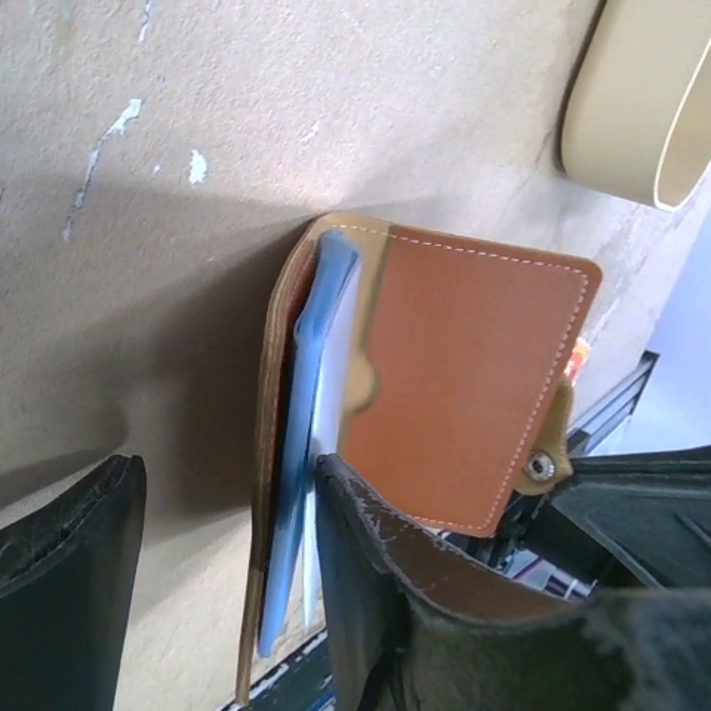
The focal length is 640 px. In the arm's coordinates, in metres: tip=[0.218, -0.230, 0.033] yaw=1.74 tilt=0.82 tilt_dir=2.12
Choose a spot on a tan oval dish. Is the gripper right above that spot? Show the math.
Tan oval dish: pixel (673, 58)
Going straight down, the gripper lands at: (157, 419)
Offset right in the picture ≈ 0.204 m
Offset up in the picture ≈ 0.075 m
Picture right, in the arm's axes = (cos(yaw), sin(yaw)) = (cos(1.74), sin(1.74)) = (-0.168, 0.986)
Picture up, in the arm's axes = (-sin(yaw), cos(yaw)) = (-0.986, -0.168)
Move = offset right * picture right + offset up * picture up = 0.204 * (-0.168, 0.986) + 0.075 * (-0.986, -0.168) = (-0.108, 0.189) m
Target = tip + move = (0.218, -0.230) + (-0.108, 0.189) = (0.110, -0.041) m
Distance to move = sqrt((-0.108)^2 + 0.189^2) = 0.218 m
Lined up (within 0.02 m)? 0.218 >= 0.02, so no
